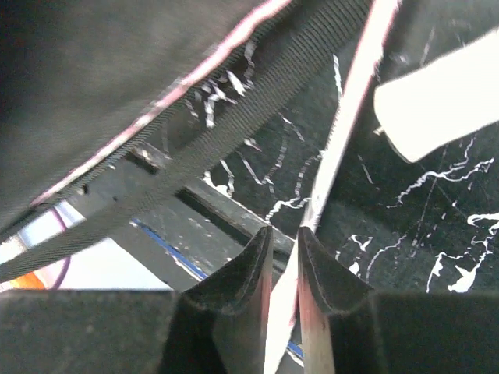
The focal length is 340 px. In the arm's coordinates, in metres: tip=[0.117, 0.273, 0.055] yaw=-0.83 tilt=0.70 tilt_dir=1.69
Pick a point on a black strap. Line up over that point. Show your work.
Black strap: at (330, 27)
Going straight down, the gripper lands at: (329, 199)
Error right in the image ≈ -0.004 m
Error up in the image ≈ 0.082 m
Image right, in the arm's axes = (cos(yaw), sin(yaw)) = (cos(-0.83), sin(-0.83)) = (0.675, -0.738)
Image up, in the arm's axes = (-sin(yaw), cos(yaw)) = (0.738, 0.675)
Move = error right × image right + error up × image up = -0.004 × (0.675, -0.738) + 0.082 × (0.738, 0.675) = (0.058, 0.058) m
New position = tip + move = (0.117, 0.273) + (0.058, 0.058) = (0.175, 0.331) m
Distance to move = √(0.058² + 0.058²) = 0.082 m
Lined up before moving (within 0.02 m)? 0.082 ≥ 0.02, so no
